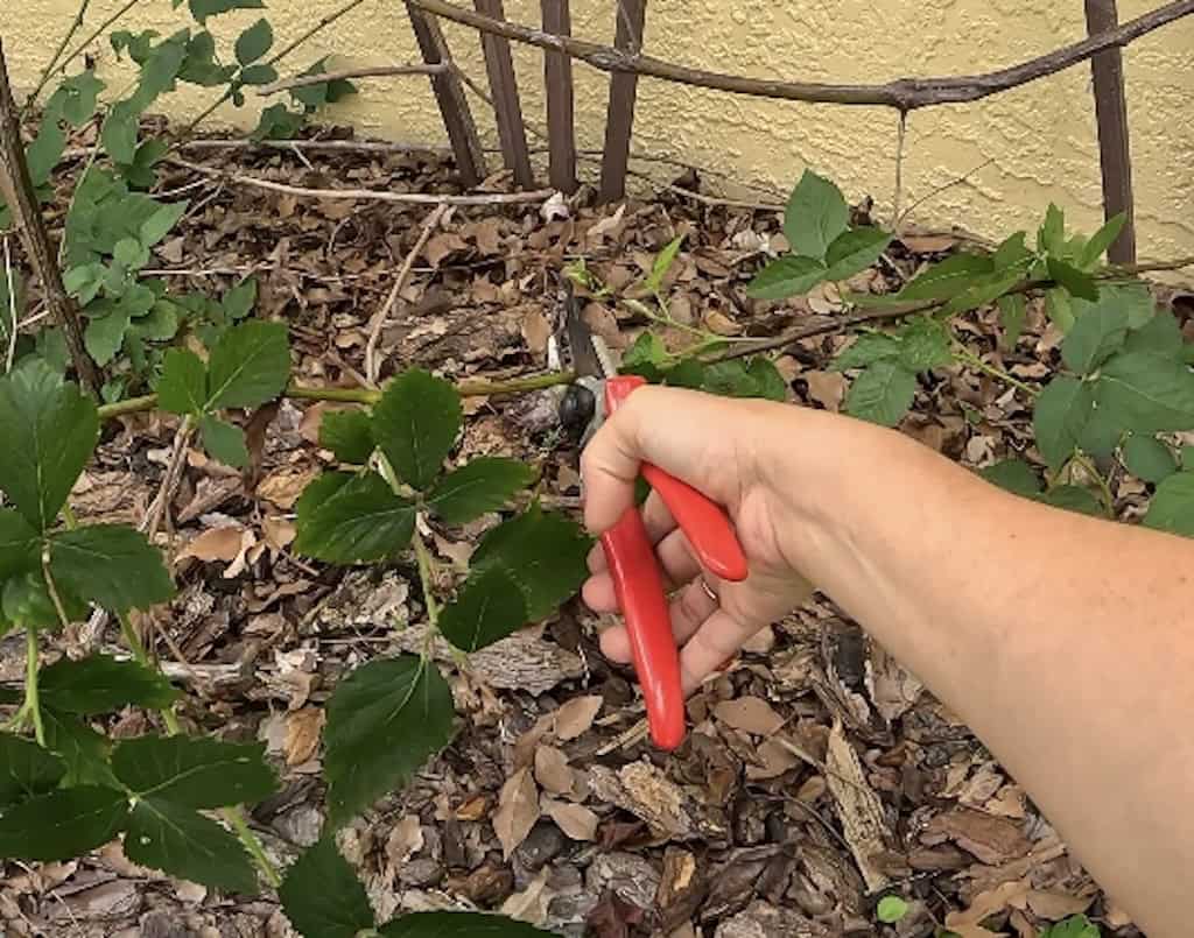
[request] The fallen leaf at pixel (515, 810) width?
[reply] 22 mm
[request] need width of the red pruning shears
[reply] 58 mm
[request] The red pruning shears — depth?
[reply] 1062 mm
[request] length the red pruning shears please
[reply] 212 mm
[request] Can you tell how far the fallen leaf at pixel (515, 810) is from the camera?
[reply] 1228 mm
